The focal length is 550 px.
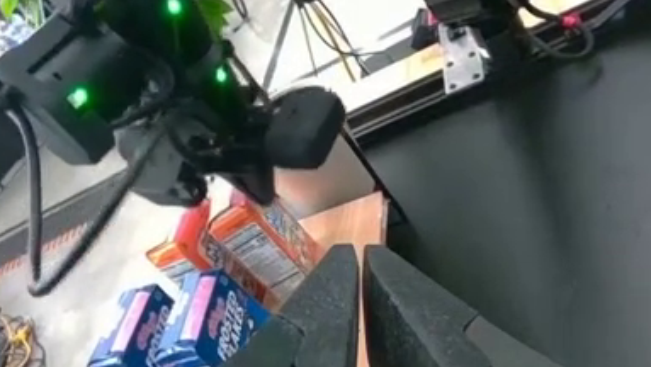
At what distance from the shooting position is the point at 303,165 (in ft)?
1.211

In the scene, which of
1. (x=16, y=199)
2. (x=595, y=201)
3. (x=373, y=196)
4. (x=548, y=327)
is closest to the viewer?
(x=548, y=327)

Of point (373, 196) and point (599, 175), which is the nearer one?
point (599, 175)

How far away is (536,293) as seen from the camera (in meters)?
0.449

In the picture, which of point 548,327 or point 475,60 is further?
point 475,60

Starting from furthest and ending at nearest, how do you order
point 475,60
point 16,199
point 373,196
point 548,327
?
1. point 16,199
2. point 475,60
3. point 373,196
4. point 548,327

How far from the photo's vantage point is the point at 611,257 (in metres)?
0.434

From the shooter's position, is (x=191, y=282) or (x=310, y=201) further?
(x=310, y=201)

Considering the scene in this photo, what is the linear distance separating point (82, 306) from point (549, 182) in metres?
2.761

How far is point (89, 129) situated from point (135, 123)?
3.0 cm

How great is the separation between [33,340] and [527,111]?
295.9cm

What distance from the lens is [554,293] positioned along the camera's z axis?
0.441 m

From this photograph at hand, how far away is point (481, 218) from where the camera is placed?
1.759 feet

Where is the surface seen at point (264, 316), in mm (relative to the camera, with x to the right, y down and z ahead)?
(-50, 107, 446)

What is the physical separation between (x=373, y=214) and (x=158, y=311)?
0.745 ft

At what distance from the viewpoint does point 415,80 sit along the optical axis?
753 millimetres

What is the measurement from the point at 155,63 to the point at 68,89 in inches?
2.31

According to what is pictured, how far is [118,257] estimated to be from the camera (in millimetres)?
2931

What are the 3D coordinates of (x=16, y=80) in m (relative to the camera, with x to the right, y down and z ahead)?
(-0.167, -0.056, 0.290)

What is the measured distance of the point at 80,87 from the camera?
0.304 m

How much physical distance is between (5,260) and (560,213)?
167.99 inches

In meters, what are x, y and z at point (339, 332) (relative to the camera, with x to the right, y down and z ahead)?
(0.002, 0.019, 0.069)

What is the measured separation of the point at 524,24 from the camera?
662 mm
